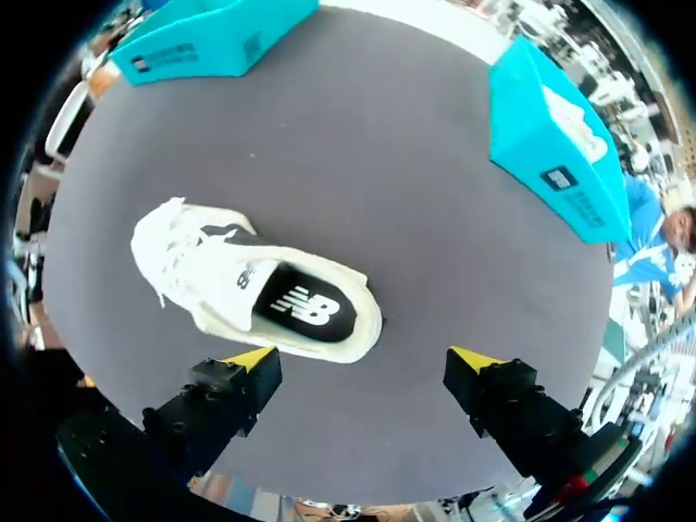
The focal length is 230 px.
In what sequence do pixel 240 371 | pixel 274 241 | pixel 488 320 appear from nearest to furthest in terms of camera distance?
pixel 240 371, pixel 274 241, pixel 488 320

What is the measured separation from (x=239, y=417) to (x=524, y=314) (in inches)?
15.33

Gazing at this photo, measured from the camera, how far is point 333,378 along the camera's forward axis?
247 millimetres

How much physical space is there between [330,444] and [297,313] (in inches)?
7.95

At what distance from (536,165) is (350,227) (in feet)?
0.966

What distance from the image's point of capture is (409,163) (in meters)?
0.267

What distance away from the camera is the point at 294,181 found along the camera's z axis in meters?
0.242

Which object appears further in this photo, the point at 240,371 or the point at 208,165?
the point at 208,165

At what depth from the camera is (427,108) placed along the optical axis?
276 mm

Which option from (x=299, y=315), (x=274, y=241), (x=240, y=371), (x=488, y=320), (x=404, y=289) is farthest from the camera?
(x=488, y=320)

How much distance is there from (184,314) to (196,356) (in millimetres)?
54

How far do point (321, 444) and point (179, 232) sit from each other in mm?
307

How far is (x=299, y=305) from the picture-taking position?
21.1cm

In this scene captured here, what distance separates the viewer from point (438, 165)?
27.5 centimetres

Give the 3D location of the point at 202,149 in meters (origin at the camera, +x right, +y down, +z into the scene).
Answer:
(-0.214, -0.157, 0.218)

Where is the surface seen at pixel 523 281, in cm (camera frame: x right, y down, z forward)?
(25.3, 2.2, 30.0)

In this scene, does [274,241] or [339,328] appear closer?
[339,328]

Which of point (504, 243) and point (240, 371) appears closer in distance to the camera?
point (240, 371)

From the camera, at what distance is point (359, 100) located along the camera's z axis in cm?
25.7

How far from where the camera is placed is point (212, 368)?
0.068 metres

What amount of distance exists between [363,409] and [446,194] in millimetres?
298

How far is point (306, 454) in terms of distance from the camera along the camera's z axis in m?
0.237

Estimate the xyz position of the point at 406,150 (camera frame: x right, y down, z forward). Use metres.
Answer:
(0.055, -0.152, 0.267)
